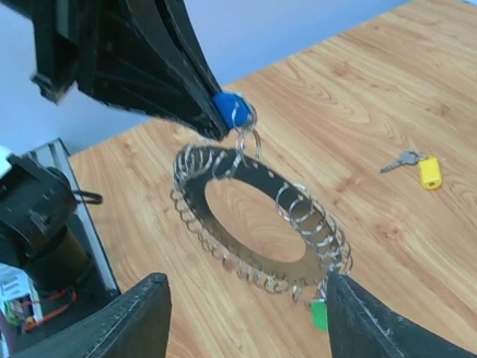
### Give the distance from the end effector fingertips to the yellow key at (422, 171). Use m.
0.441

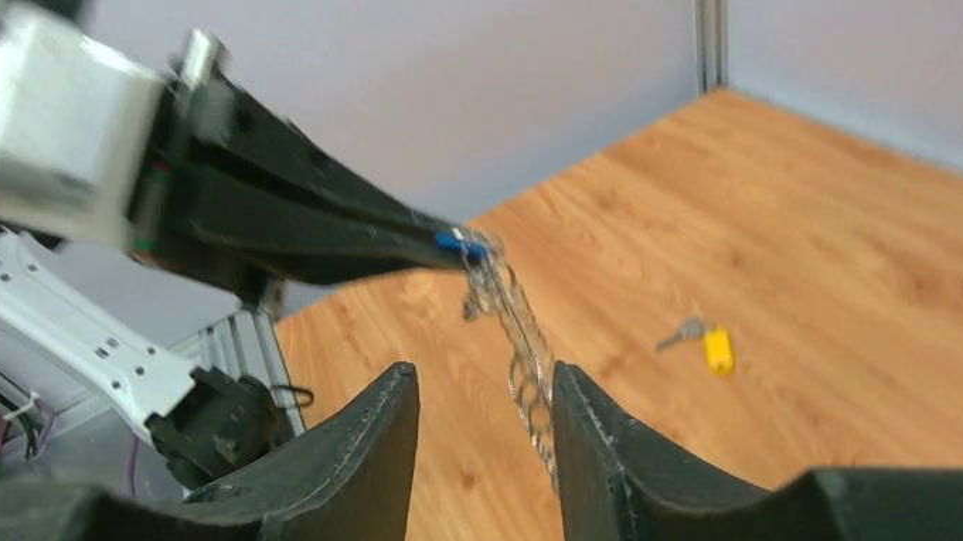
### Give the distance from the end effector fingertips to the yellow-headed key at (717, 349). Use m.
0.446

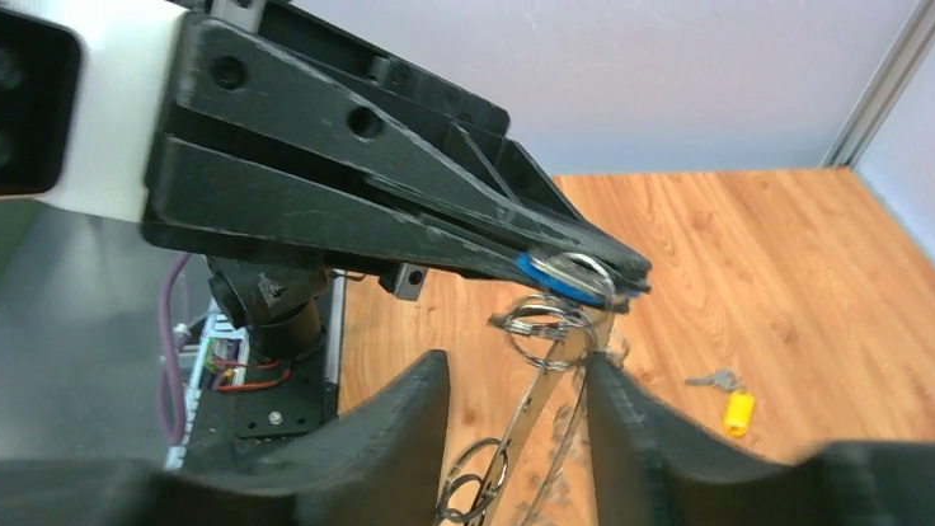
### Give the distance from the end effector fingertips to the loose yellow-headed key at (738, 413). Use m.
0.420

